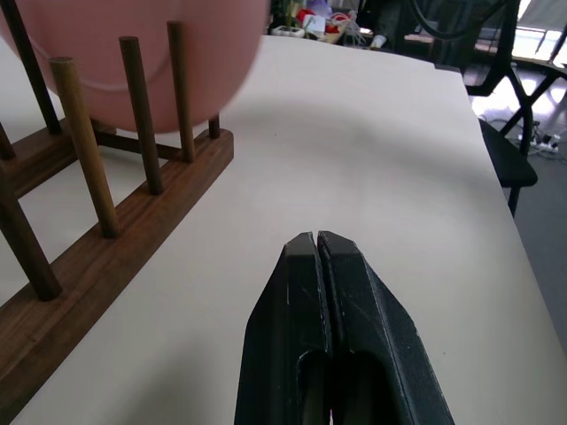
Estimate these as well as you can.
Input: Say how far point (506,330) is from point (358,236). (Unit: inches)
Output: I'd say 3.4 inches.
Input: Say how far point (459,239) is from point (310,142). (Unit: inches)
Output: I'd say 5.6 inches.
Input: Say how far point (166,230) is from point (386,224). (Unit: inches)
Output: I'd say 5.2 inches.
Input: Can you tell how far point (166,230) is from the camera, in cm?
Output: About 19.5 centimetres.
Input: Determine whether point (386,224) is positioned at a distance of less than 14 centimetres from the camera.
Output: No
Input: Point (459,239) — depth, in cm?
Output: Close to 21.4 centimetres.
